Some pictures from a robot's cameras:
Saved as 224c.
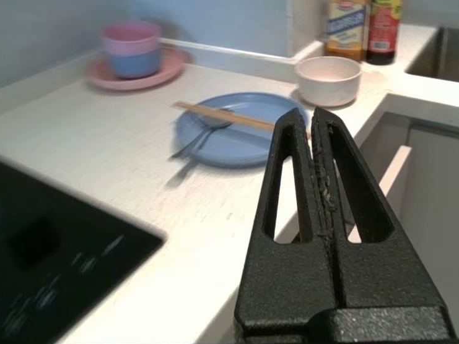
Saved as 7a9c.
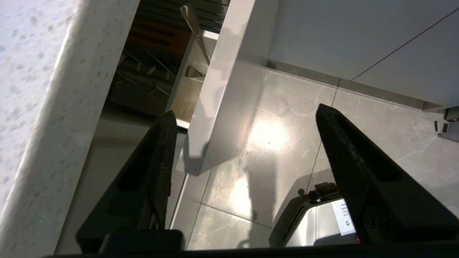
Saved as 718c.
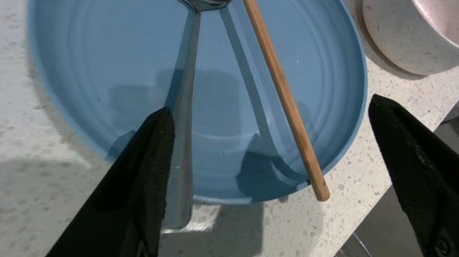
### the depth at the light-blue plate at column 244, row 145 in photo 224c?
58.5 cm

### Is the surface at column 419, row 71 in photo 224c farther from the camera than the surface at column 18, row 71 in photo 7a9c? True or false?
true

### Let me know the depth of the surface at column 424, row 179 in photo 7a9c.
85.9 cm

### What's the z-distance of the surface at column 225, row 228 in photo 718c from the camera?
17.2 cm

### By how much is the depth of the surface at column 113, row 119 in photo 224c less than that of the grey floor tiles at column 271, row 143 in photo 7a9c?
23.6 cm

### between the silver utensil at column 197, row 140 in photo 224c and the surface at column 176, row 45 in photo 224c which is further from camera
the surface at column 176, row 45 in photo 224c

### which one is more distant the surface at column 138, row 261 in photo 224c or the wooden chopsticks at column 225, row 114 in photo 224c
the wooden chopsticks at column 225, row 114 in photo 224c

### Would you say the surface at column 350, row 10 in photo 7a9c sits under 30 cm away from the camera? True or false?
false

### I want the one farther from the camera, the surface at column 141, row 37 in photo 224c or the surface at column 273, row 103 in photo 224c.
the surface at column 141, row 37 in photo 224c

